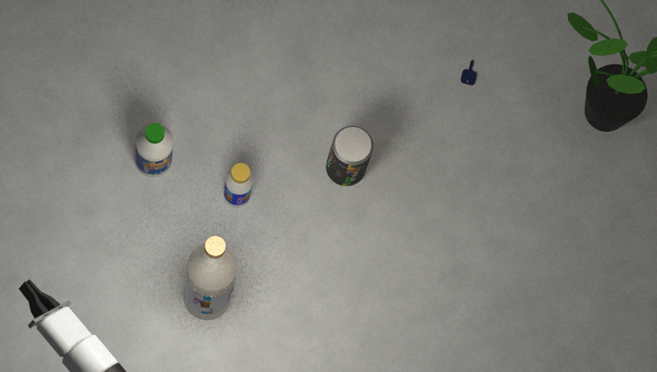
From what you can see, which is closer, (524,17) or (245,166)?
(245,166)

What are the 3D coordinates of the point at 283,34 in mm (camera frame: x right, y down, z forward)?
(-74, -253, 3727)

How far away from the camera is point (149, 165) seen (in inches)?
140.69

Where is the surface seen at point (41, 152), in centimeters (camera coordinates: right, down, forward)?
(-46.6, -5.5, 362.7)

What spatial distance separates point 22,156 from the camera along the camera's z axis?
3.622 metres

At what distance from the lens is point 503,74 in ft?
12.278

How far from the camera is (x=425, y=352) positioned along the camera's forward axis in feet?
11.765

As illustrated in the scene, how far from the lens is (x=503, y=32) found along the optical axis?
12.351 ft

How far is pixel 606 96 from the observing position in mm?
3648

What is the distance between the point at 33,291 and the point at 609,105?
100.6cm

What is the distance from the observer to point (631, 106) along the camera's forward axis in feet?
11.966

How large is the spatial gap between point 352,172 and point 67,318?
570 millimetres

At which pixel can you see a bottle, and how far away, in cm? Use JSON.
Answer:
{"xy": [153, 149], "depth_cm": 352.6}

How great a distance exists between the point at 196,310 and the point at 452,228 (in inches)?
17.68

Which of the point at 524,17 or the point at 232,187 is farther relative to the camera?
the point at 524,17

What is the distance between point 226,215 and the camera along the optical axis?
362.4 cm

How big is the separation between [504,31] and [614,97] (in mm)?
236
